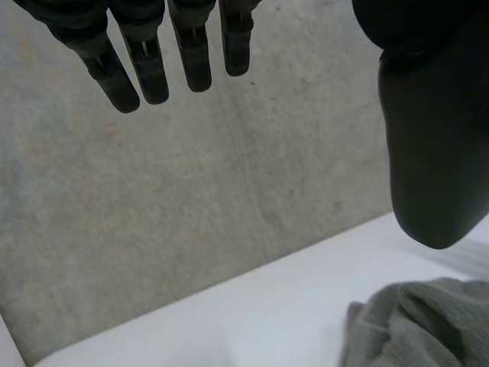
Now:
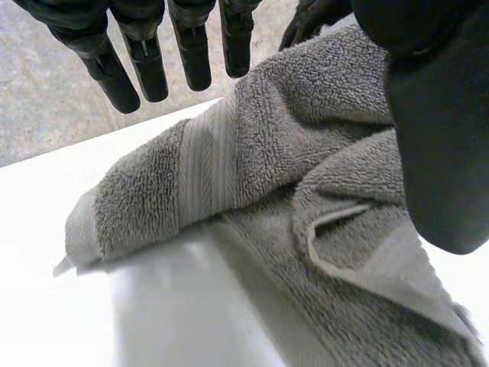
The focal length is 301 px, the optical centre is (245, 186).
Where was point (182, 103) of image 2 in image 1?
[328, 232]
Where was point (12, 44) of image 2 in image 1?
[204, 201]
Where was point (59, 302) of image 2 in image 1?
out of view
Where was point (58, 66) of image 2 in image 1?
[232, 213]
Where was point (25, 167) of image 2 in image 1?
[208, 305]
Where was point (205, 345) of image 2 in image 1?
out of view
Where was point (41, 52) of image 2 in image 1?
[222, 204]
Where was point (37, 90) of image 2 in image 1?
[215, 234]
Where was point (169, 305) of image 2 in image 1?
out of view
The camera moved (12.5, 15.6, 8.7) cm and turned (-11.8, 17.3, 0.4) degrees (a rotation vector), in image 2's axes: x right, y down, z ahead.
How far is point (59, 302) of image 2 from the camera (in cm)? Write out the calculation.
Match in image 1: out of view, so can't triangulate
Depth by eye ≈ 18.1 cm
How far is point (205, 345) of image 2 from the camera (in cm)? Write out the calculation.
Match in image 1: out of view, so can't triangulate
Depth by eye ≈ 13.4 cm
